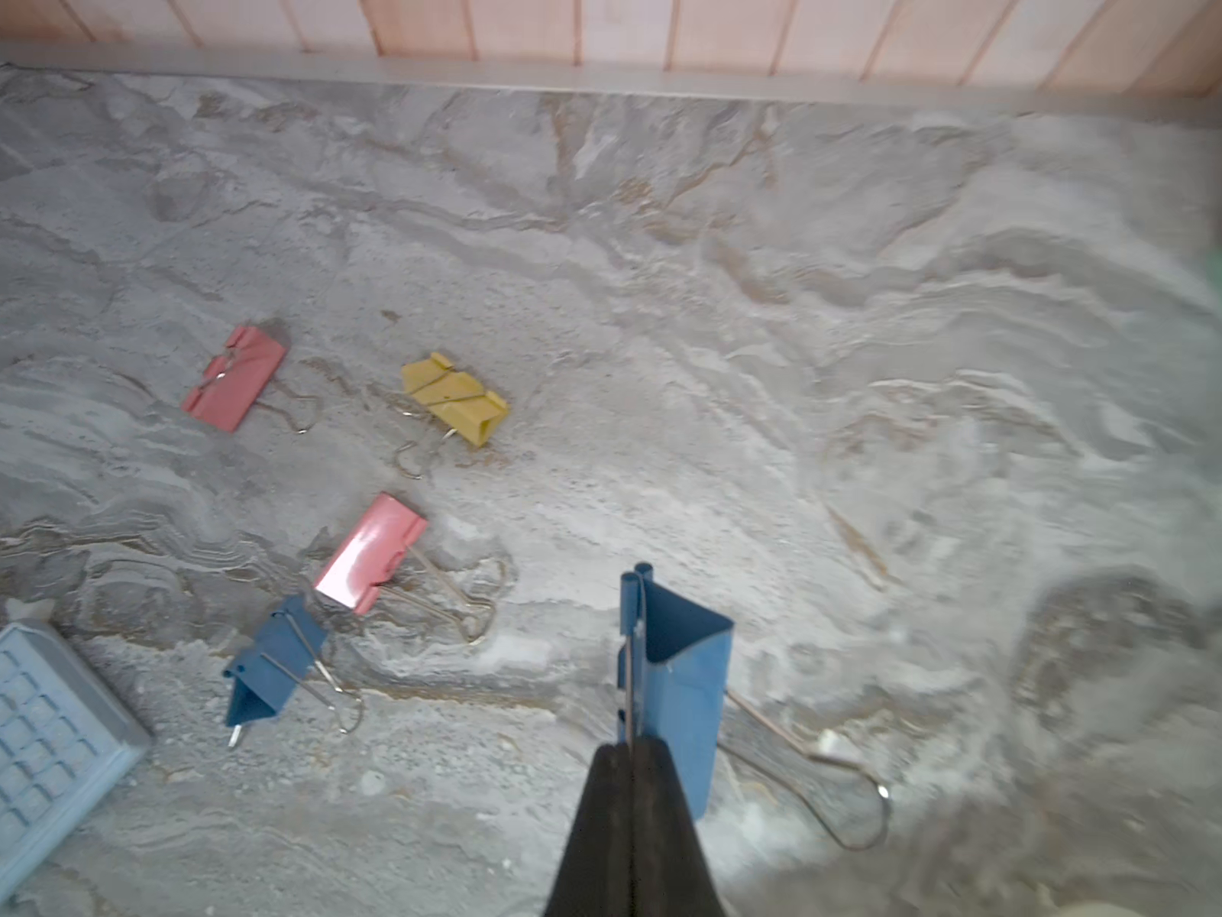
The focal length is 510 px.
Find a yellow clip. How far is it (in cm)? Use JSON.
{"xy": [447, 390], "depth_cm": 25.9}
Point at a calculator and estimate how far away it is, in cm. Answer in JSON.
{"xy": [25, 740], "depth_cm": 21.1}
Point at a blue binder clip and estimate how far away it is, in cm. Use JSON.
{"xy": [269, 670], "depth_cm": 20.6}
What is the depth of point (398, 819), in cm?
22.7
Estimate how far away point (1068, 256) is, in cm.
32.5
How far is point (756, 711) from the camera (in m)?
0.249
